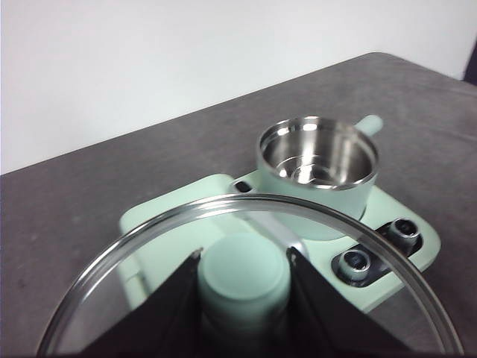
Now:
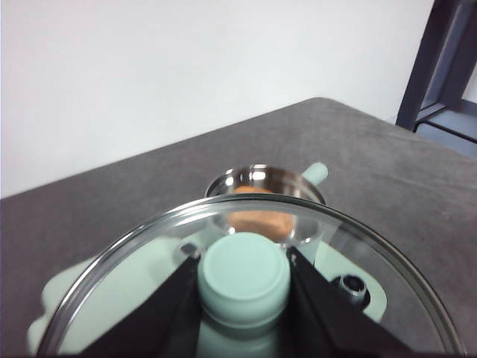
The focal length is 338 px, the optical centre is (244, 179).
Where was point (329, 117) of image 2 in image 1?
[387, 73]
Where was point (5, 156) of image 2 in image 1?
[79, 111]
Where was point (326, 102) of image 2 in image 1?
[384, 57]
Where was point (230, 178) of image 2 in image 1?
[282, 129]
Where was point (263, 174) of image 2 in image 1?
[314, 125]
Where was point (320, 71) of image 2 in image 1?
[378, 23]
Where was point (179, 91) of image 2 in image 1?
[233, 48]
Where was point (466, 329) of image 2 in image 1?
out of view
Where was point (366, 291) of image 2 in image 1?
[418, 234]
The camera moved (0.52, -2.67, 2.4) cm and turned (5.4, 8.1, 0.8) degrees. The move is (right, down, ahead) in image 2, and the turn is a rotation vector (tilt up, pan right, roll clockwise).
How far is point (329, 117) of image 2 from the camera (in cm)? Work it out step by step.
Same point in image 1: (387, 73)
Lens distortion: small
With the camera's turn undone = (387, 73) rotated by (-5.4, -8.1, -0.8) degrees = (330, 110)
Disparity in y = 110 − 117 = -7 px, too small to triangulate
Depth ≈ 98.7 cm
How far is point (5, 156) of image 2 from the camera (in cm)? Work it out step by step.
Same point in image 1: (79, 111)
Lens distortion: small
With the camera's turn undone = (79, 111) rotated by (-5.4, -8.1, -0.8) degrees = (17, 142)
Disparity in y = 142 − 156 = -14 px
Pixels from centre = 142 − 179 = -37 px
Depth = (focal length × move down − pixels from centre × move ahead) / disparity = (338 × (-2.67) − (-37) × 2.4) / (-14) = (-902.46 − (-88.8)) / (-14) = -813.66 / (-14) = 58.1 cm
